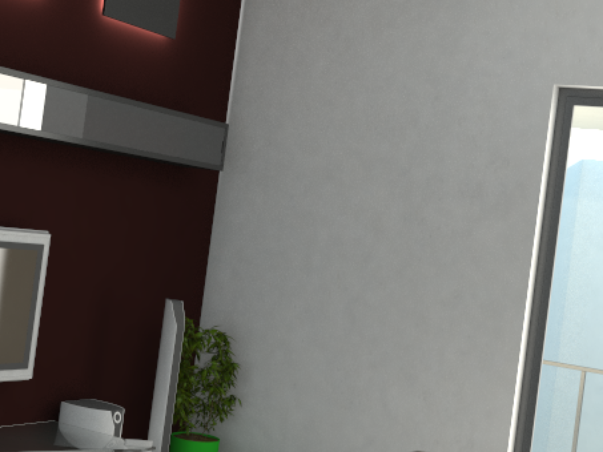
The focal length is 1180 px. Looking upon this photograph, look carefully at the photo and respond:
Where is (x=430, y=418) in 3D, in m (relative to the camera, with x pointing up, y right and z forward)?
(-1.15, 0.77, 7.08)

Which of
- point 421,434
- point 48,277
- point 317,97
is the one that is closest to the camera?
point 48,277

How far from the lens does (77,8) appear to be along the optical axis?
6.60 meters

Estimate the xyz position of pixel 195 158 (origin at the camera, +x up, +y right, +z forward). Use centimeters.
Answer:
(41, -65, 719)

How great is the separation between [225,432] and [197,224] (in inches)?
54.7

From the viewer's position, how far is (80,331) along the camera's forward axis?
6.92 m

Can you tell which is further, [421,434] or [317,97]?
[317,97]

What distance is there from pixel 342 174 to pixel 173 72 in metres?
1.24

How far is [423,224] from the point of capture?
23.6 ft

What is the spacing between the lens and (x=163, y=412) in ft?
22.7

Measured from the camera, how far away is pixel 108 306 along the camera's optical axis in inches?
280

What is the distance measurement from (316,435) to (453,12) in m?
2.77

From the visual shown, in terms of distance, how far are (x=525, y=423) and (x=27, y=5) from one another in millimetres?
3659

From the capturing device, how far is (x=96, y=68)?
678 cm

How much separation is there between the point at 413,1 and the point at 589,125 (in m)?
1.36

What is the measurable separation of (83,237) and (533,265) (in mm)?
2616

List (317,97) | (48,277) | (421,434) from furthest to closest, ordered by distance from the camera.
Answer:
(317,97) > (421,434) > (48,277)

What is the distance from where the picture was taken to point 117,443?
6.29 metres

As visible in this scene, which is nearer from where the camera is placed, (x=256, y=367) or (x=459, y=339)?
(x=459, y=339)

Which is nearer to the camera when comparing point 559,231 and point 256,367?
point 559,231

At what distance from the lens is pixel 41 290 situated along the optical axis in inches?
249

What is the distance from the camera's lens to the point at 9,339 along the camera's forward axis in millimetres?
6152

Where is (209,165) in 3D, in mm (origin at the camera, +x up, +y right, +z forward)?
(376, -570, 7327)
